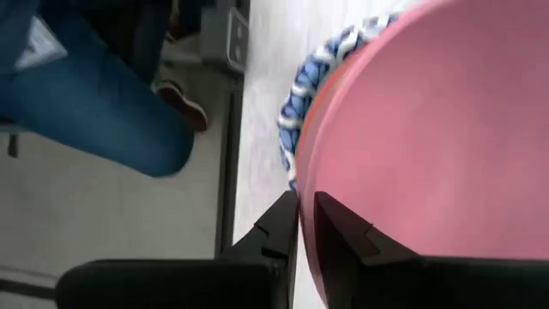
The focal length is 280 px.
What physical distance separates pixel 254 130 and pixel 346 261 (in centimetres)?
23.8

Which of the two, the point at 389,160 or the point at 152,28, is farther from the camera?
the point at 152,28

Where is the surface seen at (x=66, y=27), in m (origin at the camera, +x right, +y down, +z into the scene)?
(-0.351, -0.214, 0.463)

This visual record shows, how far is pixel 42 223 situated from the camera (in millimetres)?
1269

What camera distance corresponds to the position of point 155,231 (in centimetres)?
114.2

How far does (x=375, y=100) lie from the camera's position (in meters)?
0.122

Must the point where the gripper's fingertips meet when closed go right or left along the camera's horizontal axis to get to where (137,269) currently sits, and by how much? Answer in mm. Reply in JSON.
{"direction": "left", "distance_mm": 28}

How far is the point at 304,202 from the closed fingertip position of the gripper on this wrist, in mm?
18

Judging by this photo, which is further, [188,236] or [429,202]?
[188,236]

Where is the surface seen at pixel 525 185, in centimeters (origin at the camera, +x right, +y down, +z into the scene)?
(12.3, 1.5, 13.6)

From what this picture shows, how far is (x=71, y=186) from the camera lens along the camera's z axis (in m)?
1.228

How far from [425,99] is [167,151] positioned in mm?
499

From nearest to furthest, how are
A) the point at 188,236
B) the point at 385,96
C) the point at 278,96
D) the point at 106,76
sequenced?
the point at 385,96 < the point at 278,96 < the point at 106,76 < the point at 188,236

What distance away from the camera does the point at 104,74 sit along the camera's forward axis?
1.611ft

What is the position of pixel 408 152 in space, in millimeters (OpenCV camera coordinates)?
(66, -1, 140)

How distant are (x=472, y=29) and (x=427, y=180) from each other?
2.81 inches

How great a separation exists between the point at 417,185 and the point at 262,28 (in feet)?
0.771

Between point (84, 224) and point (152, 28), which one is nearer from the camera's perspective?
point (152, 28)

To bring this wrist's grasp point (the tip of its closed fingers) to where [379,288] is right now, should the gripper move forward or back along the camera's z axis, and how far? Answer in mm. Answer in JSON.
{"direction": "back", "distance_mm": 56}

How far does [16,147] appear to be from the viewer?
1.265m

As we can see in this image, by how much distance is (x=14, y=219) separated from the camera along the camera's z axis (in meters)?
1.296

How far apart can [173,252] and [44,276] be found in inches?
28.14

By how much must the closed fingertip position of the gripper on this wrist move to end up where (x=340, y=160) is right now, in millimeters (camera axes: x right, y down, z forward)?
(18, -16, 14)

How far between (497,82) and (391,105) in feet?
0.163

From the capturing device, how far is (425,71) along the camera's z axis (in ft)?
0.400

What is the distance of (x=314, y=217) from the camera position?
97 mm

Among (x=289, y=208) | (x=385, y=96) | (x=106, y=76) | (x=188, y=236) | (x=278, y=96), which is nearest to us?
(x=289, y=208)
